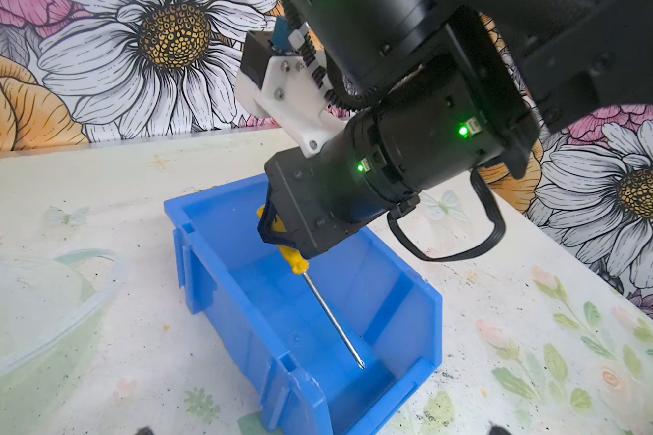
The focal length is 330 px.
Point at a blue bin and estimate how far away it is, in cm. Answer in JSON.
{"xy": [287, 374], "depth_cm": 21.7}
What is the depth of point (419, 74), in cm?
15.8
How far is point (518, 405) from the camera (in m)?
0.371
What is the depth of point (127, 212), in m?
0.419
